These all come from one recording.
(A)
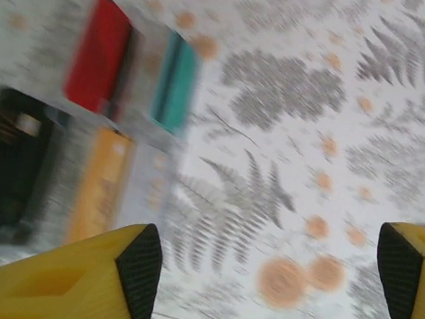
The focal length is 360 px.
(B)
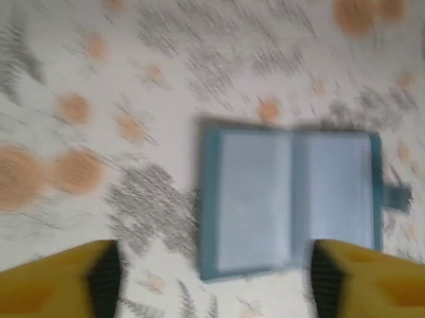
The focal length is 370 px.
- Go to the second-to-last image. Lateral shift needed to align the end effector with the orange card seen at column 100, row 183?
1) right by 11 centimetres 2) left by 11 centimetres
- 2) left by 11 centimetres
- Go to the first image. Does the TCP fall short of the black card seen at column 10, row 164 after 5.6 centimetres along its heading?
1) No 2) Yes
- 2) Yes
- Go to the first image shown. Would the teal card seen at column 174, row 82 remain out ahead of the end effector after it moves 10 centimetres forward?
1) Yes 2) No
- 1) Yes
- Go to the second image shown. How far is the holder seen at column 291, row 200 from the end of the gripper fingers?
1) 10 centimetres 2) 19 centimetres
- 2) 19 centimetres
